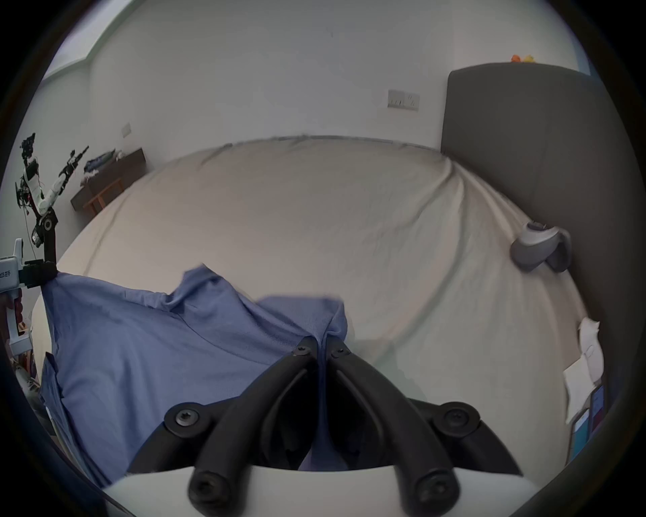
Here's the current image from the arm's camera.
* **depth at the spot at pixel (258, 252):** 26.3 centimeters.
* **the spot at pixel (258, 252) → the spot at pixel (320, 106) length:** 99.2 centimeters.
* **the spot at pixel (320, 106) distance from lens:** 82.0 centimeters.
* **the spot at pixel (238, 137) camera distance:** 96.3 centimeters.
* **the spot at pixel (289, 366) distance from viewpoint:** 7.5 centimeters.
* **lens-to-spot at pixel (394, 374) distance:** 14.2 centimeters.
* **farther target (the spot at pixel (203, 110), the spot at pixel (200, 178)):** The spot at pixel (203, 110).
